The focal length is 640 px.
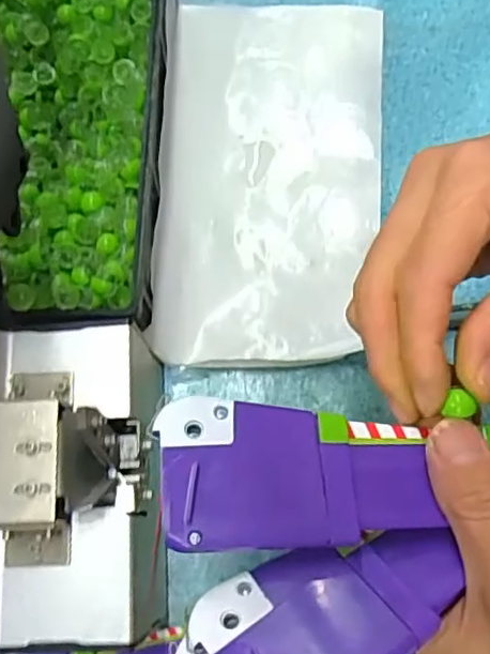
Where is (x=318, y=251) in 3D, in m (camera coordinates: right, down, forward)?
(0.038, -0.039, 0.347)

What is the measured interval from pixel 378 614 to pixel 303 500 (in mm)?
41

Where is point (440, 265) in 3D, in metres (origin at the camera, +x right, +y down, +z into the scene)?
(0.060, -0.018, 0.206)

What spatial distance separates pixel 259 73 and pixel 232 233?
100 millimetres

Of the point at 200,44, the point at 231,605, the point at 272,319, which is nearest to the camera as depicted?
the point at 231,605

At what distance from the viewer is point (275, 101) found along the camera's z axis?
37.7cm

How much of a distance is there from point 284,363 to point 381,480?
116 millimetres

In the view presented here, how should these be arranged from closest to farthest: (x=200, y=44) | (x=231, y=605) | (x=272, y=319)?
1. (x=231, y=605)
2. (x=272, y=319)
3. (x=200, y=44)

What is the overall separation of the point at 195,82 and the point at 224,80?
1.7 cm

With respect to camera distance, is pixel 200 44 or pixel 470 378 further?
pixel 200 44

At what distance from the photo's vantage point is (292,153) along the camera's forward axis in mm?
365

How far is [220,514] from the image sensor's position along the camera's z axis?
0.668 ft

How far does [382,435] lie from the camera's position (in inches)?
8.89

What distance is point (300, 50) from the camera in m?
0.386

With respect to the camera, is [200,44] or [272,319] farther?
[200,44]

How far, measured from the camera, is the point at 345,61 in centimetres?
38.4

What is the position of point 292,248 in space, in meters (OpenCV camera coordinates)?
(0.024, -0.040, 0.348)

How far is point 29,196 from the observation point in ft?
1.101

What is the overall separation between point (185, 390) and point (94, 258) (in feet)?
0.268

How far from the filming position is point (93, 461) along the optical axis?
24.1cm

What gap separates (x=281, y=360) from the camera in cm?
32.6

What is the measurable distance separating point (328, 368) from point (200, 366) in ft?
0.215

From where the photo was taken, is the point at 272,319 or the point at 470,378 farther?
the point at 272,319
